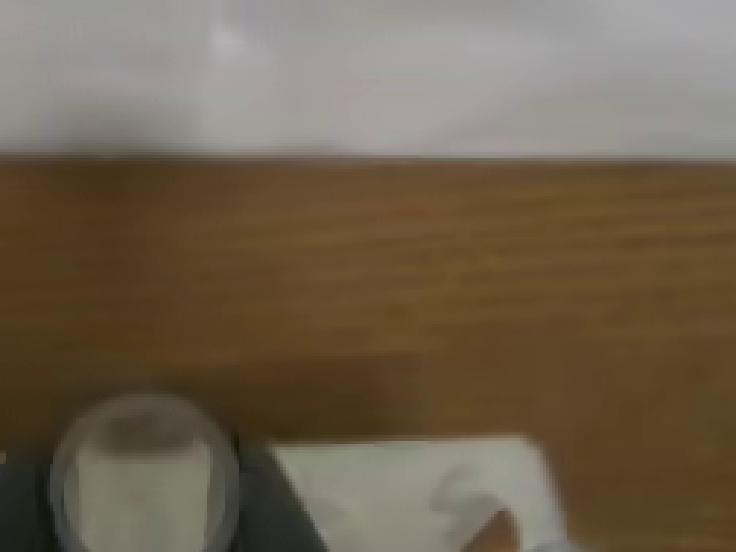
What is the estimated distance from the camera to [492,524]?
7.29 inches

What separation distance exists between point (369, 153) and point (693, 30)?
0.356 ft

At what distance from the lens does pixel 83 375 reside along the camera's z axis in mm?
276

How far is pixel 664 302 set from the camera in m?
0.34

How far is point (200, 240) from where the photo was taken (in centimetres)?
31.2

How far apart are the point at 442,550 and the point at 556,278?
0.17 metres

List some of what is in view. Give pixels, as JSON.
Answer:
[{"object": "clear test tube", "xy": [144, 483]}]

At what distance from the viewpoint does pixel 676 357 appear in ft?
1.08

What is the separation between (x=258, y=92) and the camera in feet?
1.02

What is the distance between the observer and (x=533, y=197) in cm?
35.5

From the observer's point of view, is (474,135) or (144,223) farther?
(474,135)

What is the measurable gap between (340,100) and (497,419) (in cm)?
11.2

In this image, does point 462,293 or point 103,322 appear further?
point 462,293

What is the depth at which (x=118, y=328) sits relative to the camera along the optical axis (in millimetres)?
287

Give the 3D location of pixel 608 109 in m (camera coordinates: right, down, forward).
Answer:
(0.080, -0.058, 0.351)

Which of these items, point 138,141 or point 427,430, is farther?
point 138,141

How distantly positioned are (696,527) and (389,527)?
14.9 cm

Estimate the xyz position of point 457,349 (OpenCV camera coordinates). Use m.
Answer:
(0.026, 0.022, 0.314)
